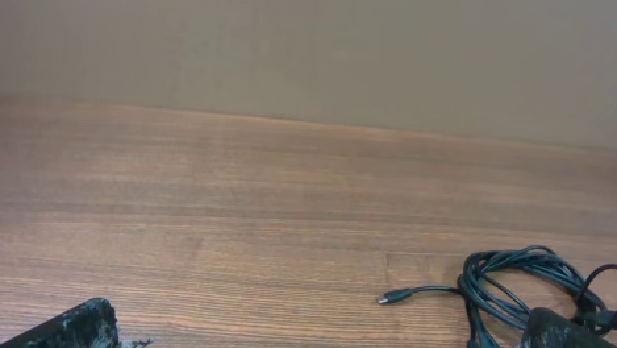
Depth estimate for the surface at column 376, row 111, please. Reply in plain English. The surface at column 376, row 111 is at a depth of 61.1 cm.
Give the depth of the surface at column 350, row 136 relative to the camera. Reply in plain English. The distance between the lens and the surface at column 350, row 136 is 58.9 cm.
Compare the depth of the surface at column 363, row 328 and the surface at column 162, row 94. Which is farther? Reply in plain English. Between the surface at column 363, row 328 and the surface at column 162, row 94, the greater distance from the camera belongs to the surface at column 162, row 94.
